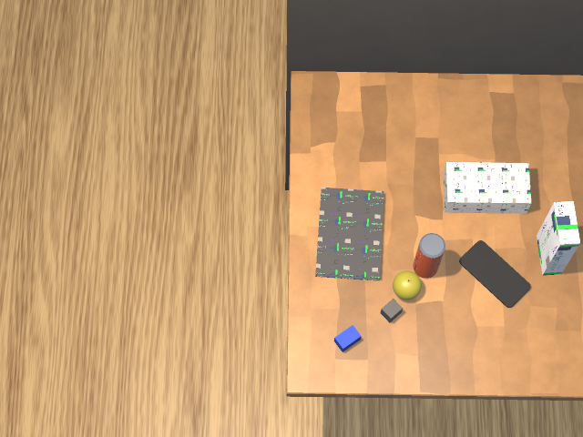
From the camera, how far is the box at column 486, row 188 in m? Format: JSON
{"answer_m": 2.66}

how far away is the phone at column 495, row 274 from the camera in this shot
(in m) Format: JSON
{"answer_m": 2.65}

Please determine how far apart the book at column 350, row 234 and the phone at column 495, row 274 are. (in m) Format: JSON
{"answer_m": 0.31}

